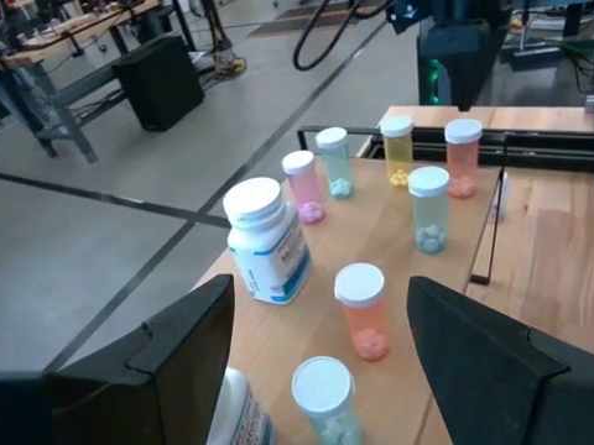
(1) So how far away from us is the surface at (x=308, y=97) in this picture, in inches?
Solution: 119.8 in.
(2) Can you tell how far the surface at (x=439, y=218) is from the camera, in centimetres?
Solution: 28.1 cm.
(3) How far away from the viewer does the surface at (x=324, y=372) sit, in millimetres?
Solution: 178 mm.
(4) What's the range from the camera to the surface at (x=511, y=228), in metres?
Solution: 0.494 m.
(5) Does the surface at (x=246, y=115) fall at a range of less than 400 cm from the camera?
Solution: Yes.
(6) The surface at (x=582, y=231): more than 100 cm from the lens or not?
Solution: No.
